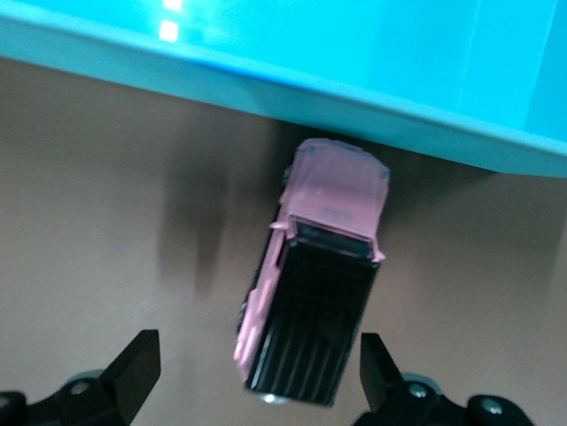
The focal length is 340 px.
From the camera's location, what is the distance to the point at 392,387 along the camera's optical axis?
0.11 meters

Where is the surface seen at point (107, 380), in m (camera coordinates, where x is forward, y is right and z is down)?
(0.113, -0.059, 0.055)

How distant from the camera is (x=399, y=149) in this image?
8.03 inches

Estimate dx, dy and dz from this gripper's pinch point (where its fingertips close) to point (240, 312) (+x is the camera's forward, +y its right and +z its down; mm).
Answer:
(33, -15, -3)

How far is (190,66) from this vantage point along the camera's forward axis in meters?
0.11

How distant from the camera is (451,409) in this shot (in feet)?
0.34

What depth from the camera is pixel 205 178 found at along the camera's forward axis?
0.19 meters

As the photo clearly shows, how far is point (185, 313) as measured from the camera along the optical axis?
19.4 centimetres

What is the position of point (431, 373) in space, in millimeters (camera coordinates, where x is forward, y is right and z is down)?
(219, 94, 102)

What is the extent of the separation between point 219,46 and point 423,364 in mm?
226

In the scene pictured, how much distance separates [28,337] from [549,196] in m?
0.32

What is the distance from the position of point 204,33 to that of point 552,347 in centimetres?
29.5

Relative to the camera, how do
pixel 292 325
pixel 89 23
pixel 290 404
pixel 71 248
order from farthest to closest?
pixel 290 404 > pixel 71 248 > pixel 292 325 > pixel 89 23

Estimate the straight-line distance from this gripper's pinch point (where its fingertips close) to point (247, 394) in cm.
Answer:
6.4

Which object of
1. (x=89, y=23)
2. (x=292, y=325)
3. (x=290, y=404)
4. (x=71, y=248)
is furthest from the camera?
(x=290, y=404)

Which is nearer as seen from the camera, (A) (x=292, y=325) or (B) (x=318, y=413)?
(A) (x=292, y=325)

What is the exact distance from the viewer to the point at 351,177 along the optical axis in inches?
6.64

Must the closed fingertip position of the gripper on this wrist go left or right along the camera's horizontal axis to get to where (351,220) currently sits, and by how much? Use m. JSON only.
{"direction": "right", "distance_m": 0.042}

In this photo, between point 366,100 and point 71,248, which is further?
point 71,248

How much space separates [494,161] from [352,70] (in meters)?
0.09

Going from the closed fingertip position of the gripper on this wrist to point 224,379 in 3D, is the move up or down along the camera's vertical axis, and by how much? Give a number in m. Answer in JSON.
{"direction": "down", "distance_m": 0.037}

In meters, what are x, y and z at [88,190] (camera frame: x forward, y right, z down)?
(0.181, -0.105, -0.013)

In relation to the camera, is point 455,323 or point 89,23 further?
point 455,323

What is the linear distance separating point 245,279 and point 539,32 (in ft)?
0.76

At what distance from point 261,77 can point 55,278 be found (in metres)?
0.16

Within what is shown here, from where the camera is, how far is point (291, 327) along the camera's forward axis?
0.15 meters

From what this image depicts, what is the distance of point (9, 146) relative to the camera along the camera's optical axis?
17.5cm
